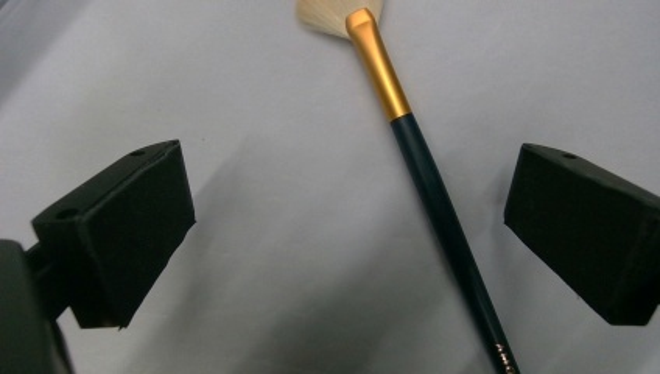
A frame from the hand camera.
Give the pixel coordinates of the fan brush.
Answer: [424, 167]
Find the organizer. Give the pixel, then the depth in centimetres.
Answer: not in this picture
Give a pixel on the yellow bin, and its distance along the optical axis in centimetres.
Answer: not found
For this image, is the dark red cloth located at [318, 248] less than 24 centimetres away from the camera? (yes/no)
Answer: not visible
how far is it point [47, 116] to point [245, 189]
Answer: 7.2 centimetres
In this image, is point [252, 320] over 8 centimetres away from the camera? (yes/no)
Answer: yes
